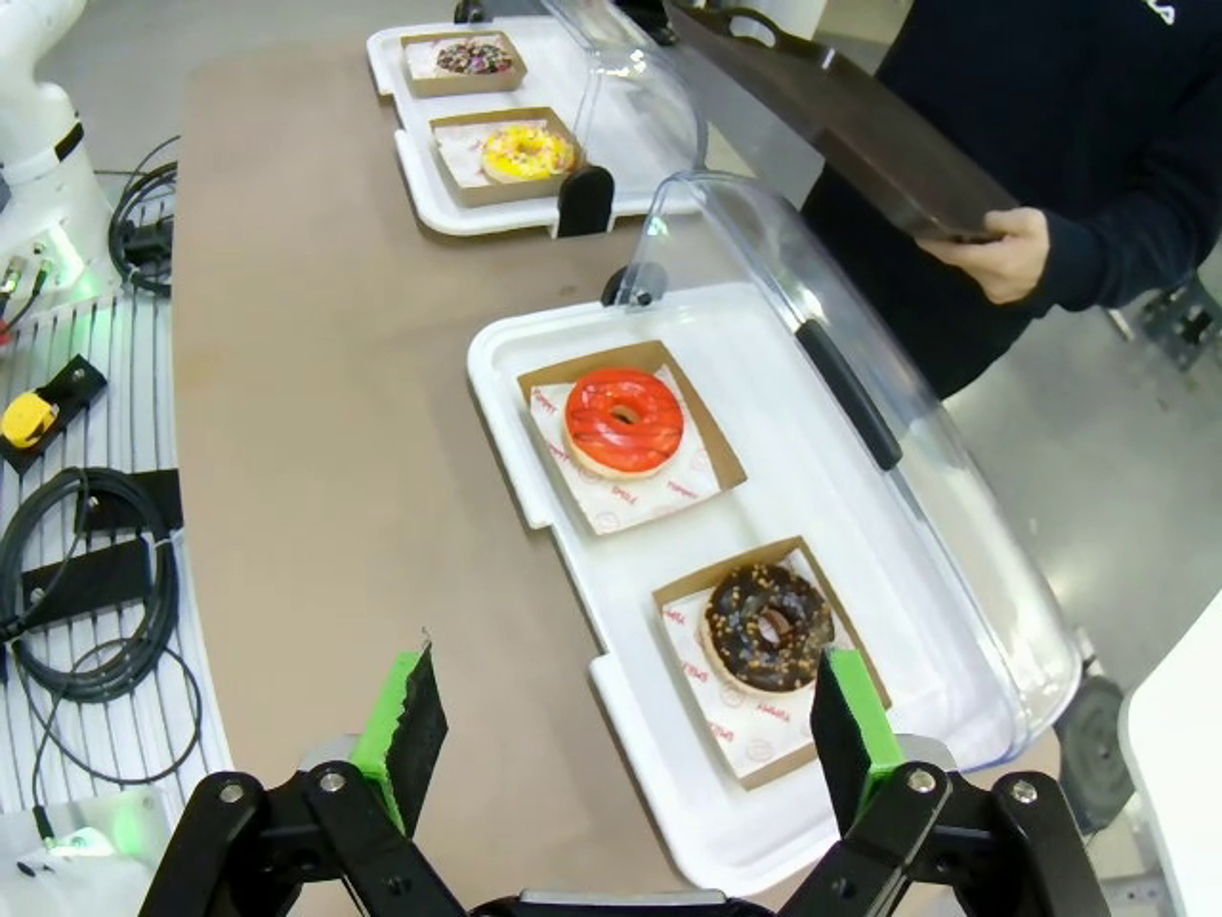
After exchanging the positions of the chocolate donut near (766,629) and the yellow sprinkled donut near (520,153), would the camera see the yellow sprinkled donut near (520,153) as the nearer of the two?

yes

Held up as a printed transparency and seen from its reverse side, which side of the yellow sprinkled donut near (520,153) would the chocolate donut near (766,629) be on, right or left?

left

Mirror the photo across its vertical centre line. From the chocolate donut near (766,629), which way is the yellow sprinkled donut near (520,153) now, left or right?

right

